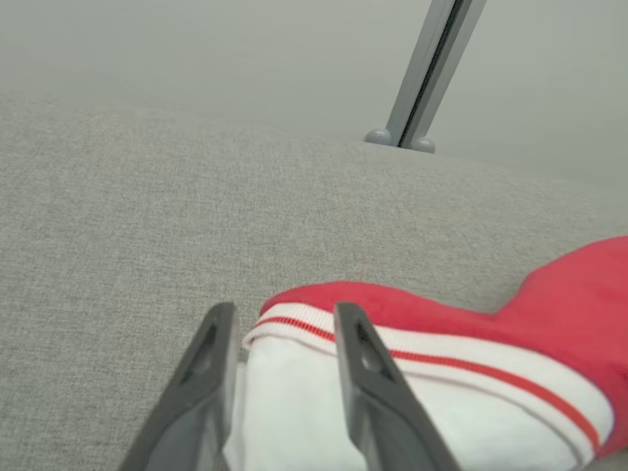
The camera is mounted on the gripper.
[request] Is the spot at pixel (x=154, y=276) or is the spot at pixel (x=111, y=35) the farther one from the camera?
[reply] spot at pixel (x=111, y=35)
[request] Please verify whether the lens is less than 80 centimetres from the spot at pixel (x=494, y=191). Reply YES or NO.
[reply] YES.
[request] Which one is closer up, the spot at pixel (x=314, y=396) or the spot at pixel (x=399, y=104)?
[reply] spot at pixel (x=314, y=396)
